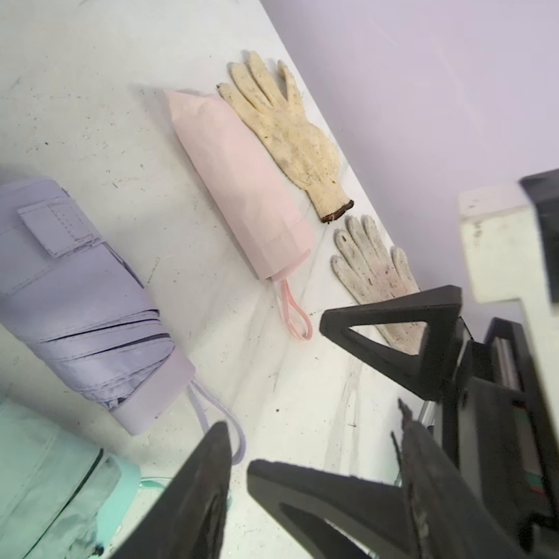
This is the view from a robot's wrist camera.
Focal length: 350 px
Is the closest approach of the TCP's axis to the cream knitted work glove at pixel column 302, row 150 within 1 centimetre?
No.
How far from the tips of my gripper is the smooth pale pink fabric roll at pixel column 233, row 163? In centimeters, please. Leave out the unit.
26.2
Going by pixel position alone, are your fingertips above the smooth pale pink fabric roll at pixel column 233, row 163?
No.
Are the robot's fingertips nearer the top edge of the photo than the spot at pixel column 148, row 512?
Yes.
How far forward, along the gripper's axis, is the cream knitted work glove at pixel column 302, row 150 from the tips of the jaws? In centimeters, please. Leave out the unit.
38.2
